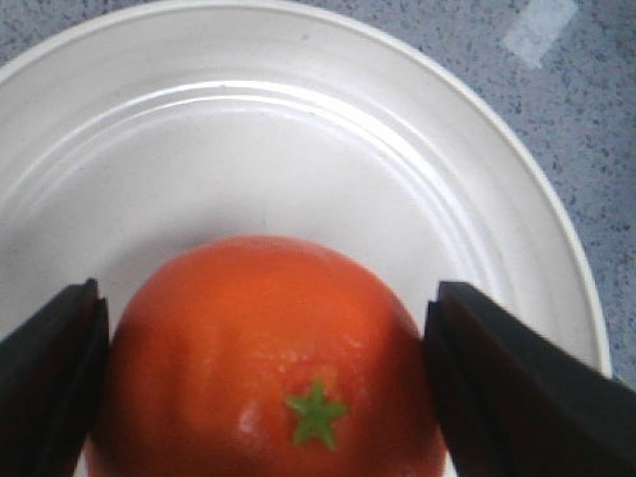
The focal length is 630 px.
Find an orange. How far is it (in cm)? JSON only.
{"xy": [267, 387], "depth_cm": 9.8}
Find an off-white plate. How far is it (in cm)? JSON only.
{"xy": [172, 125], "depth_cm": 19.8}
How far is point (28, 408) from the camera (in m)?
0.084
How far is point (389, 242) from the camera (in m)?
0.205
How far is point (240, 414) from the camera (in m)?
0.096
